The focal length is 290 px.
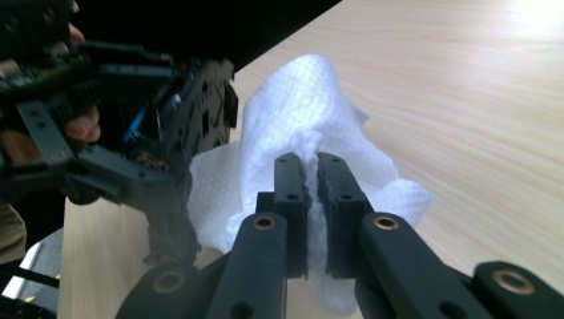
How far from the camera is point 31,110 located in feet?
0.433

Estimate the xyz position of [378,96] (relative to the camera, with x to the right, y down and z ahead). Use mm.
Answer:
(102, -66, 305)

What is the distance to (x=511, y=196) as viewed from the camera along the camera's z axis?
0.609ft

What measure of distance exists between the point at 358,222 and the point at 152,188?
8.2cm

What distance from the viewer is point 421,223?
196mm

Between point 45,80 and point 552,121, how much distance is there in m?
0.324

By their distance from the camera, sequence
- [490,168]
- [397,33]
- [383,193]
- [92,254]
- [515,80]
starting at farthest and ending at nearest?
1. [397,33]
2. [92,254]
3. [515,80]
4. [490,168]
5. [383,193]

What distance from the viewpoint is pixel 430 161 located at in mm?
226

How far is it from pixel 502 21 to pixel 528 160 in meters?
0.201

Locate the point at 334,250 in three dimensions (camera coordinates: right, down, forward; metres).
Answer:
(0.014, 0.024, 0.076)

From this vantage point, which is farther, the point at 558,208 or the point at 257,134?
the point at 558,208

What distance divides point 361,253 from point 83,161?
0.111m

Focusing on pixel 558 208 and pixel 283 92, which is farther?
pixel 558 208

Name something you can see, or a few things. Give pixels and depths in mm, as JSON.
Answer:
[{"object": "bunched white wipe", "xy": [299, 100], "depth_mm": 134}]

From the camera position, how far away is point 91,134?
0.179 metres

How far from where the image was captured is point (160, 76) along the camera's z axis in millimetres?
177

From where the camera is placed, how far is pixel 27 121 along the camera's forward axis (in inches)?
5.00

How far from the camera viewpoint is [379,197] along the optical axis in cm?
11.7
